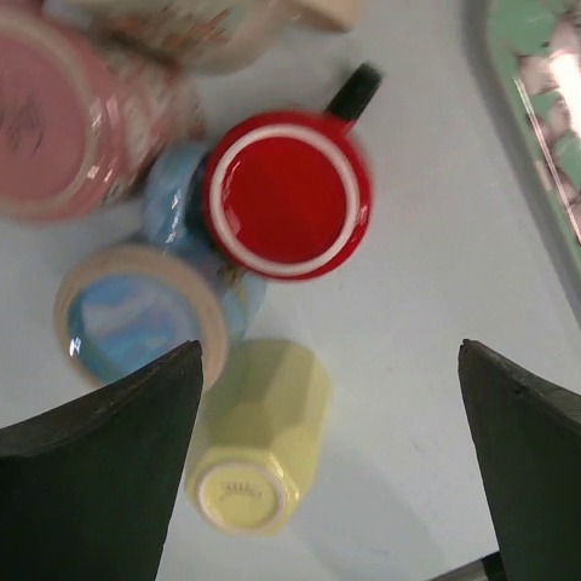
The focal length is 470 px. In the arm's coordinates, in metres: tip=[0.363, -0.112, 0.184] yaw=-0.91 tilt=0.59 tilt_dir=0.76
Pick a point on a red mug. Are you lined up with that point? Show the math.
Red mug: pixel (287, 184)
Where the gripper would land: (349, 244)
Gap right in the picture ≈ -0.026 m
Gap up in the picture ≈ 0.044 m
Picture right, in the arm's axes = (cos(yaw), sin(yaw)) = (cos(-0.91), sin(-0.91)) = (0.614, -0.790)
Picture up, in the arm's axes = (-sin(yaw), cos(yaw)) = (0.790, 0.614)
Move = gap right × picture right + gap up × picture up = -0.026 × (0.614, -0.790) + 0.044 × (0.790, 0.614) = (0.019, 0.048) m
Target = tip + move = (0.363, -0.112) + (0.019, 0.048) = (0.382, -0.064) m
Distance to move = √(0.019² + 0.048²) = 0.052 m
Lined up (within 0.02 m)? 0.052 ≥ 0.02, so no
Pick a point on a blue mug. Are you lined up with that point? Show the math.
Blue mug: pixel (157, 291)
Where the gripper would land: (349, 244)
Gap right in the picture ≈ -0.081 m
Gap up in the picture ≈ 0.001 m
Picture right, in the arm's axes = (cos(yaw), sin(yaw)) = (cos(-0.91), sin(-0.91)) = (0.614, -0.790)
Picture up, in the arm's axes = (-sin(yaw), cos(yaw)) = (0.790, 0.614)
Move = gap right × picture right + gap up × picture up = -0.081 × (0.614, -0.790) + 0.001 × (0.790, 0.614) = (-0.049, 0.065) m
Target = tip + move = (0.363, -0.112) + (-0.049, 0.065) = (0.314, -0.047) m
Distance to move = √((-0.049)² + 0.065²) = 0.081 m
Lined up (within 0.02 m)? 0.081 ≥ 0.02, so no
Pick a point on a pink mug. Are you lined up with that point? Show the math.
Pink mug: pixel (58, 118)
Where the gripper would land: (349, 244)
Gap right in the picture ≈ -0.111 m
Gap up in the picture ≈ 0.074 m
Picture right, in the arm's axes = (cos(yaw), sin(yaw)) = (cos(-0.91), sin(-0.91)) = (0.614, -0.790)
Picture up, in the arm's axes = (-sin(yaw), cos(yaw)) = (0.790, 0.614)
Move = gap right × picture right + gap up × picture up = -0.111 × (0.614, -0.790) + 0.074 × (0.790, 0.614) = (-0.010, 0.133) m
Target = tip + move = (0.363, -0.112) + (-0.010, 0.133) = (0.353, 0.021) m
Distance to move = √((-0.010)² + 0.133²) = 0.133 m
Lined up (within 0.02 m)? 0.133 ≥ 0.02, so no
